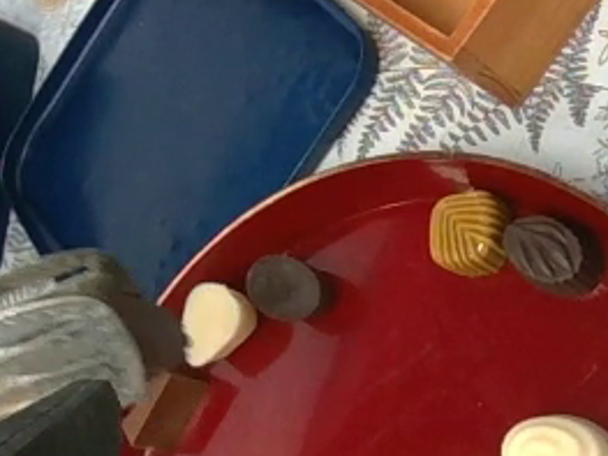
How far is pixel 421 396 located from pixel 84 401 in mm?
238

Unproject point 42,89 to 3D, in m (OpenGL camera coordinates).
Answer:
(-0.138, 0.073, -0.555)

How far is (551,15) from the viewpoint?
1.160ft

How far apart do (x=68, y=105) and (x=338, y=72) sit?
0.185m

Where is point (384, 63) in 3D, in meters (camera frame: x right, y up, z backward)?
(0.035, 0.068, -0.420)

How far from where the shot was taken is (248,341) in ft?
1.385

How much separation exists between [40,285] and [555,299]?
167 mm

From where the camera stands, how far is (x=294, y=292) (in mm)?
391

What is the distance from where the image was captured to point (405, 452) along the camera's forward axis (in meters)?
0.359

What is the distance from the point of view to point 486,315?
1.156ft

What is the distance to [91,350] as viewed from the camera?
0.985 feet

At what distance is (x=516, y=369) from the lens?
33.9 cm

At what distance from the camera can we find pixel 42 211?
54.1 centimetres

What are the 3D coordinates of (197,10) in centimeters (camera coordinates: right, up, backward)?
(-5.1, 10.6, -50.6)

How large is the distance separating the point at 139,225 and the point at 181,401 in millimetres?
102

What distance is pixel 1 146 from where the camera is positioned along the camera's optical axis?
22.10 inches

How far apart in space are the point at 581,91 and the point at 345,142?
106 mm
